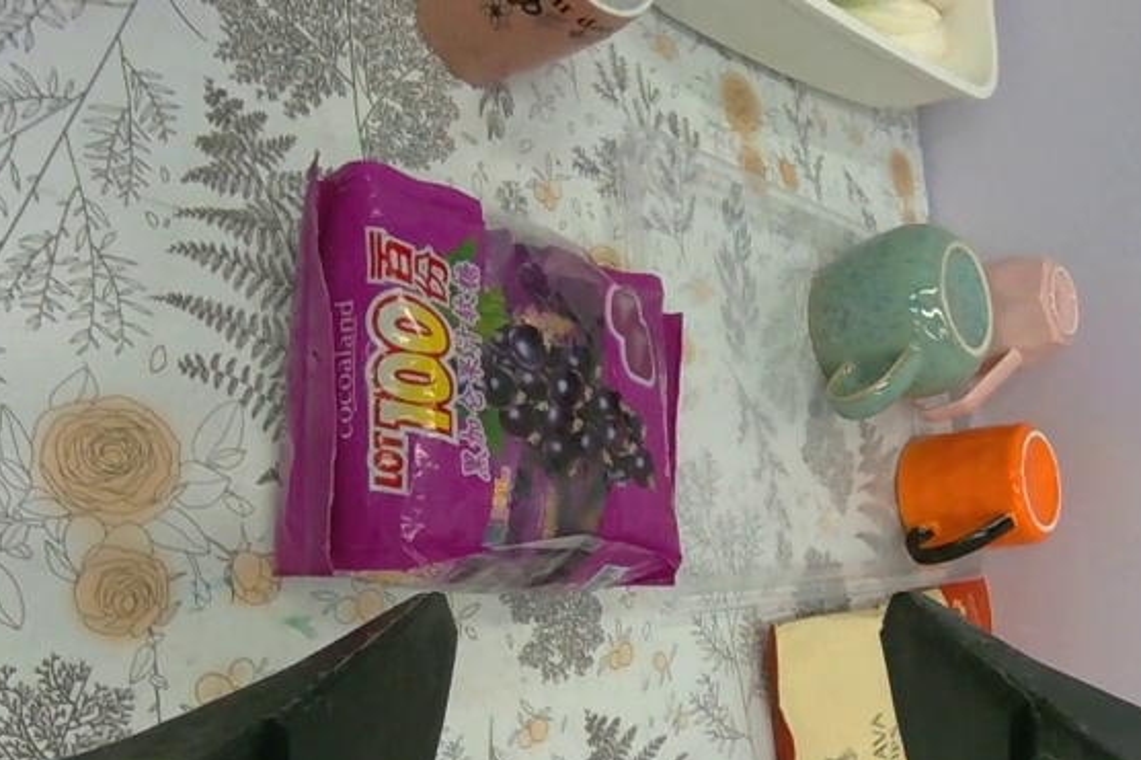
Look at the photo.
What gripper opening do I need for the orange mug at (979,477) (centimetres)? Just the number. 10.9
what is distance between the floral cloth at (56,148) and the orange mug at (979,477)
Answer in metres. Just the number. 0.513
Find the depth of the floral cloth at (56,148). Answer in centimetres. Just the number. 27.0
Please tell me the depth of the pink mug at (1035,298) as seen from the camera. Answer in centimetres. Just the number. 57.3
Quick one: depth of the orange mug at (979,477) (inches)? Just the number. 23.1
